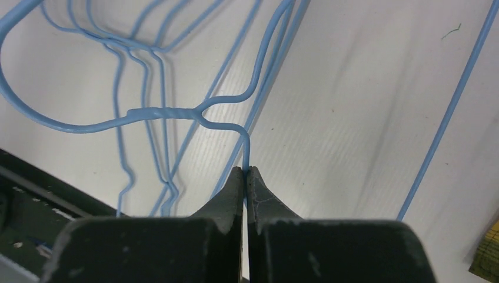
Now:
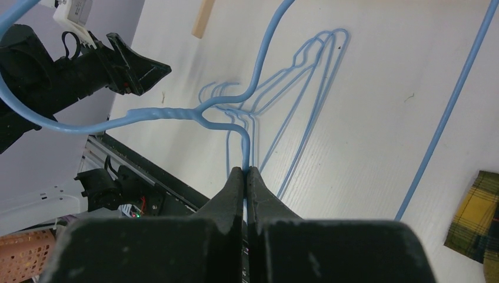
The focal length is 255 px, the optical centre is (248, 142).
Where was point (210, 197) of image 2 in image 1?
[97, 197]
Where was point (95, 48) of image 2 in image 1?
moved
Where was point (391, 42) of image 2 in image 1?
out of view
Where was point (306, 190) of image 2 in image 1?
hidden
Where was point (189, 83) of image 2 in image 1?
out of view
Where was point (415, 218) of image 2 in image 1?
[429, 229]
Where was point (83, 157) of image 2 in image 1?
out of view
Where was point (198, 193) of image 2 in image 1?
[73, 188]
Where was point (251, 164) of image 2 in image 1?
[164, 142]
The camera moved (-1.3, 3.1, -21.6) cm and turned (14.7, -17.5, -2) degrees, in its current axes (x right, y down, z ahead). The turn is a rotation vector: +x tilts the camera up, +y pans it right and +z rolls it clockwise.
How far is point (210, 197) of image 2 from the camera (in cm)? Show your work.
In image 1: (97, 197)
Lens distortion: small
With the camera's turn undone = (97, 197) rotated by (-14.7, 17.5, 2) degrees = (178, 256)
Disparity in y = 256 − 197 = 59 px
Pixels from centre = 256 − 142 = 114 px
Depth = (focal length × move down − pixels from centre × move ahead) / disparity = (255 × 3.1 − 114 × (-21.6)) / 59 = (790.5 − (-2462.4)) / 59 = 3252.9 / 59 = 55.1 cm
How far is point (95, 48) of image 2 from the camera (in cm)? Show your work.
In image 1: it moved, so can't triangulate
Depth by eye ≈ 38.1 cm
